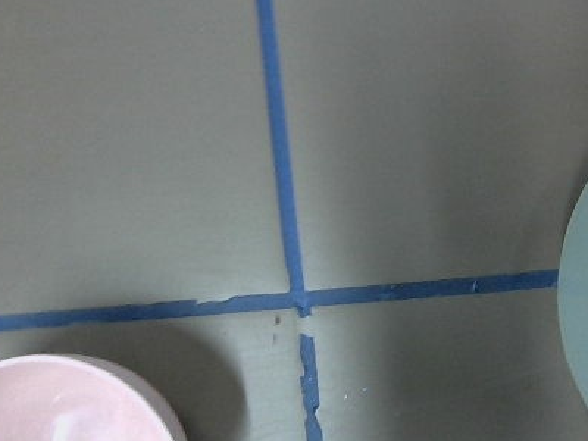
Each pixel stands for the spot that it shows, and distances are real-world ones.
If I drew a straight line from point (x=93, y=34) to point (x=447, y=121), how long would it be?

Around 8.5 inches

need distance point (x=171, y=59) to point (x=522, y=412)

Around 11.5 inches

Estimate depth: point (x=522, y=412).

Around 15.2 inches

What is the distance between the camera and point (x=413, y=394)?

Around 15.5 inches

